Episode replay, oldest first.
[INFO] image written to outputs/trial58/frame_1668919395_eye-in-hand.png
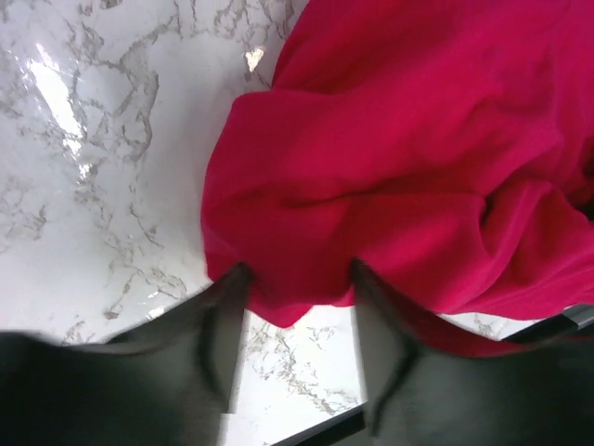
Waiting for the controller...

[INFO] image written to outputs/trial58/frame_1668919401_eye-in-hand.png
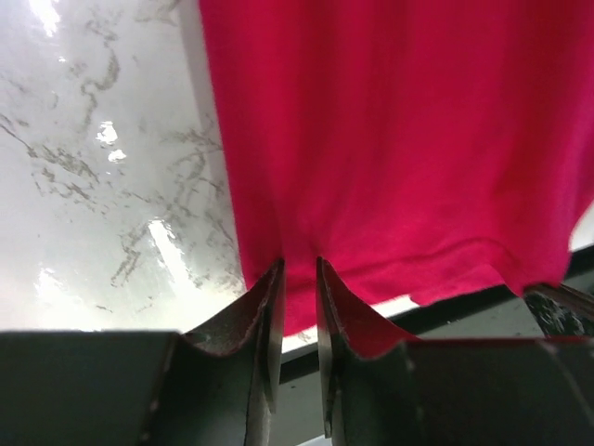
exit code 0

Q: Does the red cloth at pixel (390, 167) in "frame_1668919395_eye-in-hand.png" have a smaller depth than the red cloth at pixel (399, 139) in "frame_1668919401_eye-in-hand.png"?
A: No.
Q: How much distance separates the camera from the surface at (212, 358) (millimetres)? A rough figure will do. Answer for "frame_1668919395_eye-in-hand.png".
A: 89 millimeters.
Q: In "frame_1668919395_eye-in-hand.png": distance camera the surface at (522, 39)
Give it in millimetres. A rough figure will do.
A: 159 millimeters.
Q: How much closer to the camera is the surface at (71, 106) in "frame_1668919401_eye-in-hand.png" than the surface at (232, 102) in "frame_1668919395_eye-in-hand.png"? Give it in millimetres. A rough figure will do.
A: 54 millimeters.
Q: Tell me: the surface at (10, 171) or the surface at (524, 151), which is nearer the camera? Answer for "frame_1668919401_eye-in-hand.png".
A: The surface at (10, 171).
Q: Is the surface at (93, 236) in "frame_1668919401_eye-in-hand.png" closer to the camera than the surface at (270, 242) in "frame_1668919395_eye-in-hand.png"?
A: Yes.
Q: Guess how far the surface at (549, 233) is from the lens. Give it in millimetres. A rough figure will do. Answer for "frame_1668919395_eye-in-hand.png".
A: 172 millimeters.
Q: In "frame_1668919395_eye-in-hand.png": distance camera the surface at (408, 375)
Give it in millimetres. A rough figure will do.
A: 70 millimeters.
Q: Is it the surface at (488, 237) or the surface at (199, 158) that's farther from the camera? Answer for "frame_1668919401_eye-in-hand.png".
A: The surface at (488, 237).
